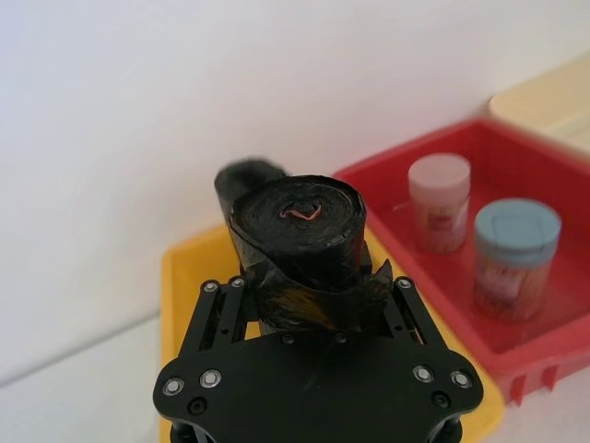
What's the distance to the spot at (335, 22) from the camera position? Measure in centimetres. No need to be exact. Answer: 31 cm, roughly.
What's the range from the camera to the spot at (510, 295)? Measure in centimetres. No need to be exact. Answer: It's roughly 26 cm from the lens.
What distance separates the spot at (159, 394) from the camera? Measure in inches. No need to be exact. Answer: 4 in, roughly.
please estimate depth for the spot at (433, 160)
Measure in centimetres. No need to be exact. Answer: It's roughly 33 cm from the lens.
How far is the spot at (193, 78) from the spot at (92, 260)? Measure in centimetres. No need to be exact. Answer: 20 cm or so.
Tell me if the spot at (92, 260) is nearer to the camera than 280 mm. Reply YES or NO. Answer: NO.
